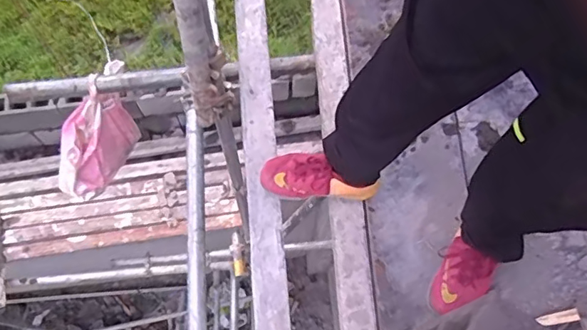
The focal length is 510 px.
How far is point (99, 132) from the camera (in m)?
1.43
